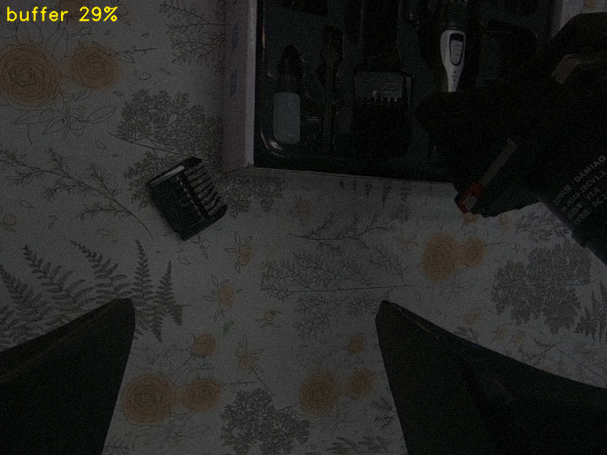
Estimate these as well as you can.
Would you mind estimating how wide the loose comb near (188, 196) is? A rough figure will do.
Approximately 2 in.
